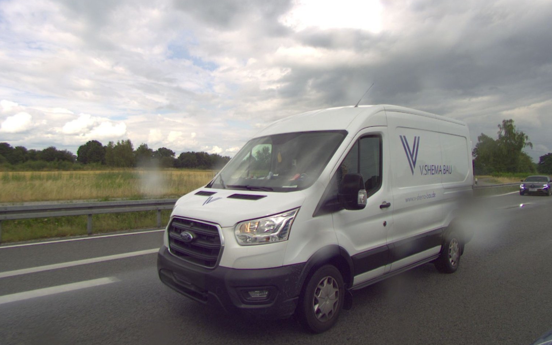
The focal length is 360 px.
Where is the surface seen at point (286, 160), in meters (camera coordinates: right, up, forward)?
(0.16, 0.19, 5.81)

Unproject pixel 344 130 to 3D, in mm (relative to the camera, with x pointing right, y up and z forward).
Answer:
(778, 464, 4244)

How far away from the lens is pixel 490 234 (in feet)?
31.0

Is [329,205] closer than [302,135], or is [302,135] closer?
[329,205]

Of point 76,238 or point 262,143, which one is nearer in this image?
point 262,143

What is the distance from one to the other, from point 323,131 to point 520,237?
723 centimetres

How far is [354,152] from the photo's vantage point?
4024 millimetres

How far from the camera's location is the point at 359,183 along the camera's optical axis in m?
3.79

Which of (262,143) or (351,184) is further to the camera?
(262,143)

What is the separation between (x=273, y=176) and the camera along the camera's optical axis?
15.0 feet

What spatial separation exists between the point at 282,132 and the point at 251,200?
1.65 metres

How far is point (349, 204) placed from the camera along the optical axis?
12.4ft

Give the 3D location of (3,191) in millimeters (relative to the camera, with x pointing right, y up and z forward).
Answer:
(-17446, -1175, 21726)

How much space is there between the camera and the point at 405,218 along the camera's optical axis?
463 cm

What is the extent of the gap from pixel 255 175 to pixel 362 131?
154cm

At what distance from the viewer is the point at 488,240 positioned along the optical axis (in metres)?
8.57

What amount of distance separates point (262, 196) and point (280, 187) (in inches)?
9.3

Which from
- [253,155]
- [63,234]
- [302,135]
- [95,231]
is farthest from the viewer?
[95,231]

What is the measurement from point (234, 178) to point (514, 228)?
9.10 m

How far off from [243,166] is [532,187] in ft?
102

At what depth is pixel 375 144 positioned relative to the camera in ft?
15.7

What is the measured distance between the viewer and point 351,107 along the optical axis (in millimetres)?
4847

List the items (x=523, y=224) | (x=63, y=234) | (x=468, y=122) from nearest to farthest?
(x=468, y=122), (x=63, y=234), (x=523, y=224)
